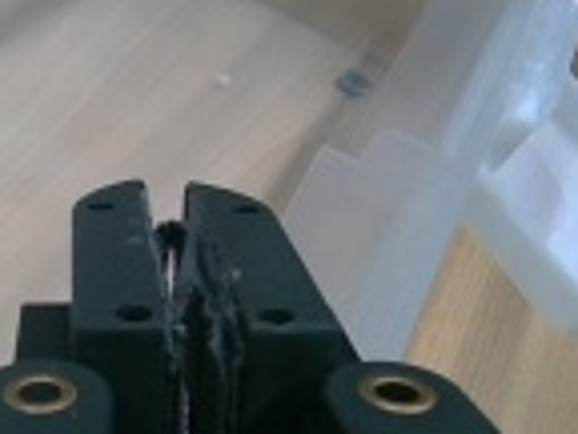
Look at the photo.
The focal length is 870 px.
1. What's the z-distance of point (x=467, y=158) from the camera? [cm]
around 16.5 cm
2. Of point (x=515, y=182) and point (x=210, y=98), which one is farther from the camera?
point (x=210, y=98)
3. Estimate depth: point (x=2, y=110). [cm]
around 27.3 cm
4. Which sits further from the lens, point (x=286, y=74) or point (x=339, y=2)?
point (x=339, y=2)
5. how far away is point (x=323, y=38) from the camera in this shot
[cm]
around 38.0 cm
